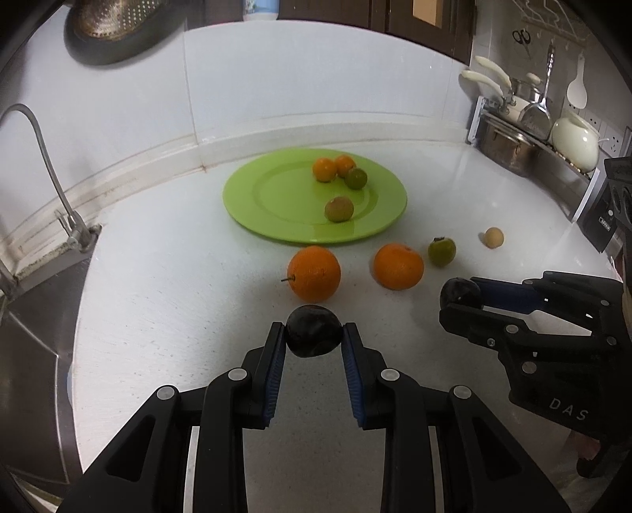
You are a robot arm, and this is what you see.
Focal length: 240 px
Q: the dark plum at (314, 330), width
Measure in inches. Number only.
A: 1.1
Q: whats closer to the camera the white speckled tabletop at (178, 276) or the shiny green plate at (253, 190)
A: white speckled tabletop
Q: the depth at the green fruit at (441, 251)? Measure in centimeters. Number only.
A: 20.2
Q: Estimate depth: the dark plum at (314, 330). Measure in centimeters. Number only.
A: 10.9
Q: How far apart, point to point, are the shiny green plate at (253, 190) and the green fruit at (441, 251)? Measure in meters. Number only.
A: 0.219
